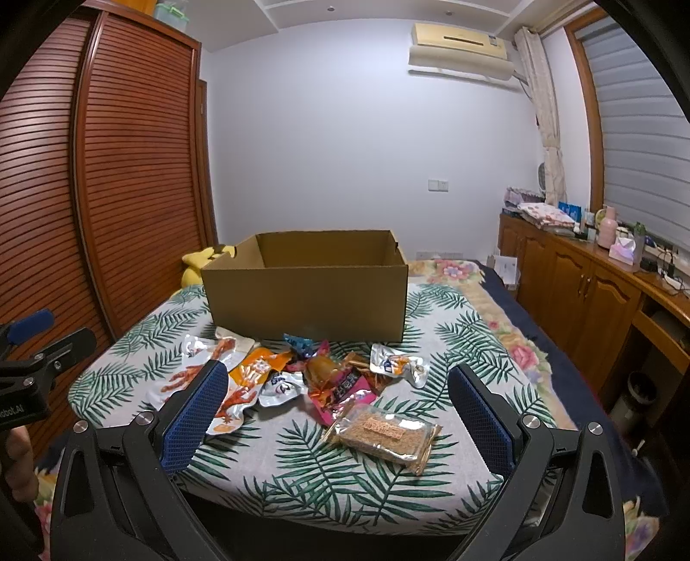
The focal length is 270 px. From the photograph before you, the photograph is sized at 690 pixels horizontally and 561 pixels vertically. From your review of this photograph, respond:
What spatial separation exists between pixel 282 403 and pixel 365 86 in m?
2.240

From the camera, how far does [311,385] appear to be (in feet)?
0.953

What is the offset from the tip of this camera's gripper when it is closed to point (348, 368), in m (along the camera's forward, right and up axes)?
(0.179, 0.012, -0.062)

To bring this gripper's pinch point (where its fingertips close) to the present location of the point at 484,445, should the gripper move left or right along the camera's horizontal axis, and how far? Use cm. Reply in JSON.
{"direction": "right", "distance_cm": 5.0}

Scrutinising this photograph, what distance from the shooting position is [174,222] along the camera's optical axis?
1028 mm

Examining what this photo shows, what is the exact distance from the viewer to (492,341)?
366 millimetres

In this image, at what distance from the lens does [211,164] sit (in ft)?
6.679

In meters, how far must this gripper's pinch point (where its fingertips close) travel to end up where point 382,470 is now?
0.155

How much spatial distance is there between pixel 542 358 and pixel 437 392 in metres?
0.653

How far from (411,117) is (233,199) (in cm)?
167.0

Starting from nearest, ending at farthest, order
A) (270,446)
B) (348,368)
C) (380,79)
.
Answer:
(270,446) → (348,368) → (380,79)

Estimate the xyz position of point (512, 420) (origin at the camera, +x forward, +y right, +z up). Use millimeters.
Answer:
(64, 57, -44)

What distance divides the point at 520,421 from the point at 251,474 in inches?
9.08

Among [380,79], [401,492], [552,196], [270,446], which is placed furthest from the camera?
[380,79]

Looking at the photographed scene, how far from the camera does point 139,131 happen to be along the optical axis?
69.7cm

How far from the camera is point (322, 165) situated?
1.982 m

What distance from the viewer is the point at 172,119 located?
87.8cm

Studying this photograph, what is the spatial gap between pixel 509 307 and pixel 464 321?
0.742 m

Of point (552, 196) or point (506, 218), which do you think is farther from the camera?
point (506, 218)

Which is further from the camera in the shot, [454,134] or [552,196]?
[454,134]

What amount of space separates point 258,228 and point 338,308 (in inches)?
81.76

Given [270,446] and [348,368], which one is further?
[348,368]

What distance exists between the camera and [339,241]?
567 millimetres

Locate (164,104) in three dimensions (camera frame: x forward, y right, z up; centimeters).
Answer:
(78.6, -77.8, 81.5)

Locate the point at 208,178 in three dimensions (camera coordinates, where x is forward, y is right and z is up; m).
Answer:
(2.010, -1.140, 0.950)

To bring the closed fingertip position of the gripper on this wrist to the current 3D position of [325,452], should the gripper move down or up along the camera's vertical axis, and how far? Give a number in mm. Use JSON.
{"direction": "down", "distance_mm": 126}

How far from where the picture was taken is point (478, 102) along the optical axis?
1595 millimetres
